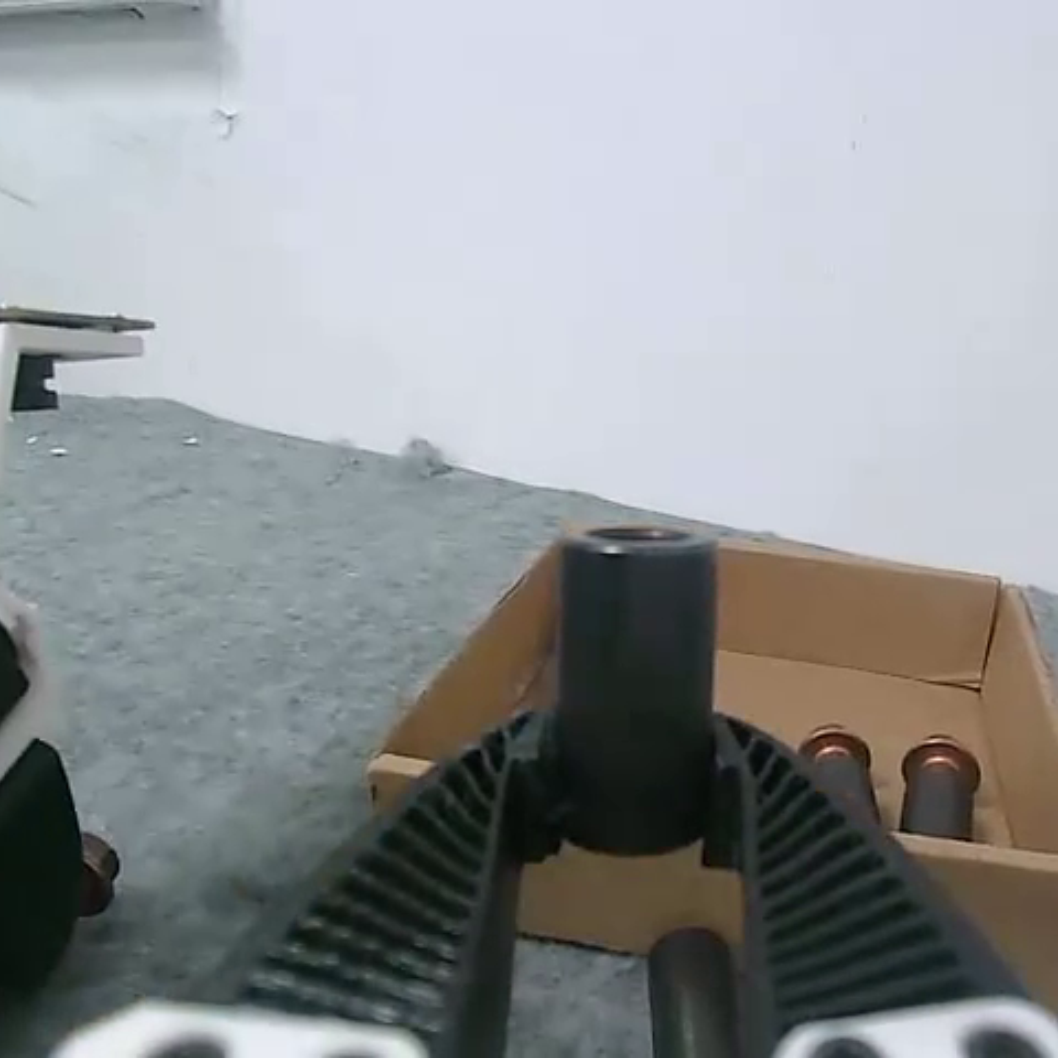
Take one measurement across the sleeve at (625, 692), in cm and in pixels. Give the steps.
Actual size ~ 1.8 cm
Edge pixels: (556, 692), (713, 692)
Size in pixels = 713 - 556 = 157 px
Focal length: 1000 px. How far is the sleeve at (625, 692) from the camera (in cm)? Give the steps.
Depth = focal length * actual size / size in pixels = 1000 * 1.8 / 157 = 11.5 cm
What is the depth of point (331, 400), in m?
0.574
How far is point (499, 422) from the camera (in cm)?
53.9
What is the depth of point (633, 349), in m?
0.495
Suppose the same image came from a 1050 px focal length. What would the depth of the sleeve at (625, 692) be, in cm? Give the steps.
Depth = focal length * actual size / size in pixels = 1050 * 1.8 / 157 = 12.0 cm
